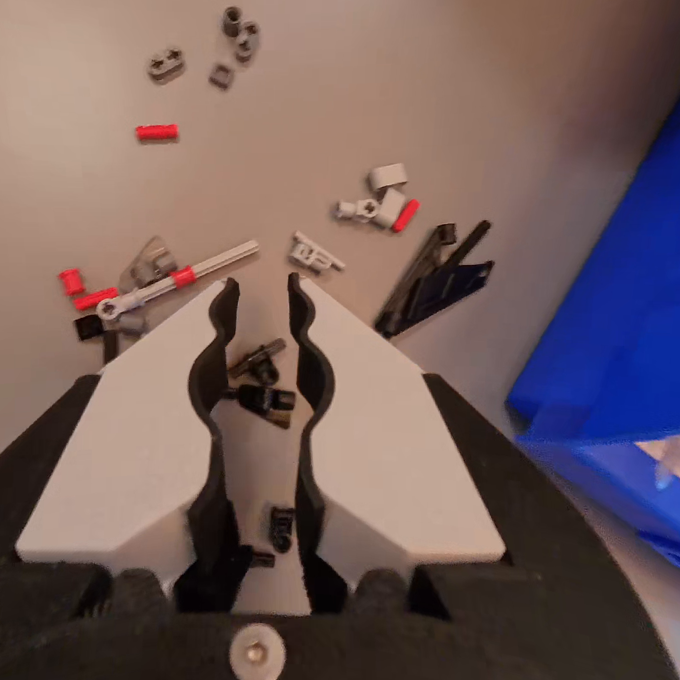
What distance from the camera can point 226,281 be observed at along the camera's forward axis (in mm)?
125

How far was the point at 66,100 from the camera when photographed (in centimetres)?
16.1

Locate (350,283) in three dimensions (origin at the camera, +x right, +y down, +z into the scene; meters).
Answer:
(0.001, -0.024, 0.196)

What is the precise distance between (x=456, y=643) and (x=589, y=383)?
13.9cm

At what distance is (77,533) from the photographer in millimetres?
60

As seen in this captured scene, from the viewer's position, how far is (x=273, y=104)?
7.43 inches

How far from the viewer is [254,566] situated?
0.173 meters

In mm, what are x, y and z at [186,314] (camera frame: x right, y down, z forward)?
(-38, -6, 108)

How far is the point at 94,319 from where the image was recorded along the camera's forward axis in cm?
15.7

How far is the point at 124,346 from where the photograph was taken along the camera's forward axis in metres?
0.164

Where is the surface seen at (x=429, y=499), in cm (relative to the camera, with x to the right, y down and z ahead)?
(1.2, 2.3, 7.4)

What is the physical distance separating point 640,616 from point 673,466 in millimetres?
127

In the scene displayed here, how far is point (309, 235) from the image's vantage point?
0.626 feet

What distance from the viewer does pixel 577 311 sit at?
0.211 m
